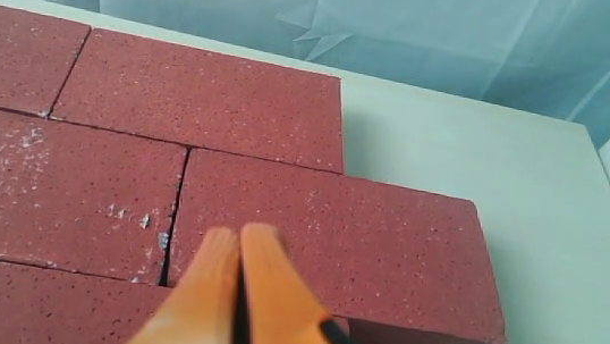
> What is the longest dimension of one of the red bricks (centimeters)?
23.5
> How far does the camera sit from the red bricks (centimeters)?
48.2
